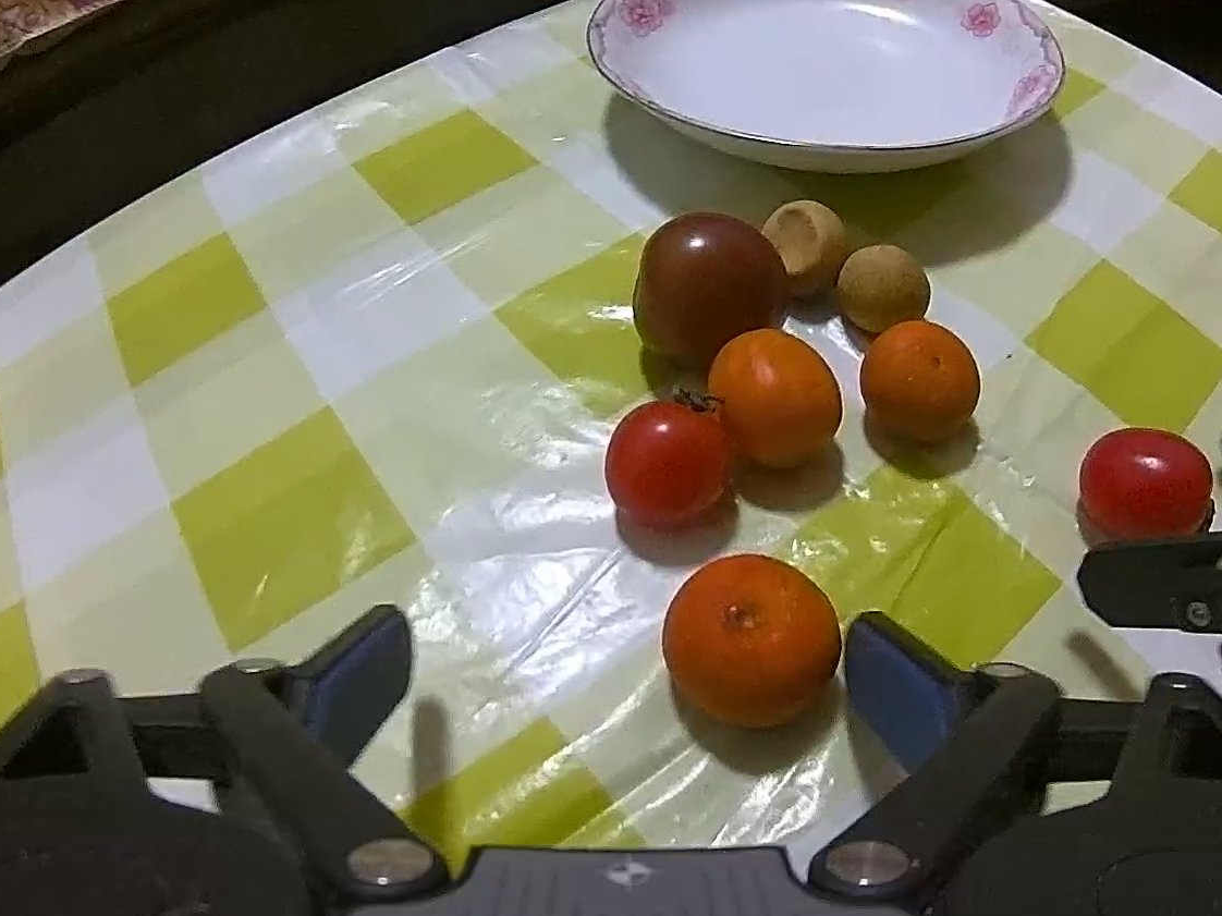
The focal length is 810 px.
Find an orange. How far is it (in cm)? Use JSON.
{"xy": [752, 642], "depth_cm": 14.4}
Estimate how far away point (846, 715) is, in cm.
15.8
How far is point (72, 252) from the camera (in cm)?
28.1
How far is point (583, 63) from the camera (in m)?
0.325
